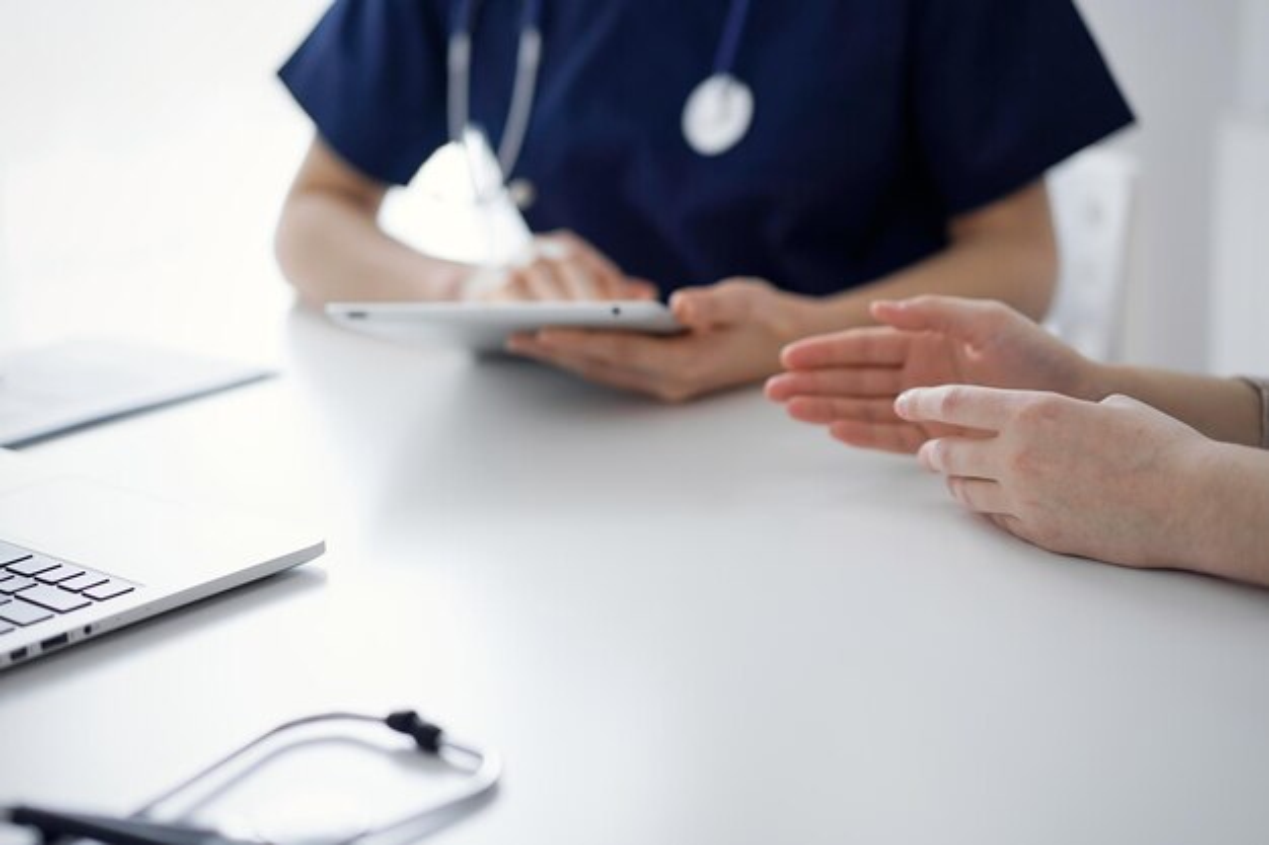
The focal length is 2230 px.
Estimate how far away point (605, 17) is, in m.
1.53
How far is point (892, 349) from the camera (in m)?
1.21
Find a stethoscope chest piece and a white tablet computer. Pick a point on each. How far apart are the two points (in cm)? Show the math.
Stethoscope chest piece: pixel (718, 114), depth ≈ 151.2 cm
White tablet computer: pixel (497, 321), depth ≈ 126.3 cm
Offset in the image plane ≈ 20.3 cm
Depth offset = 151.2 − 126.3 = 24.9 cm
Distance = √(offset in the image plane² + depth offset²) = √(20.3² + 24.9²) = 32.1 cm
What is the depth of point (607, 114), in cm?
153.1
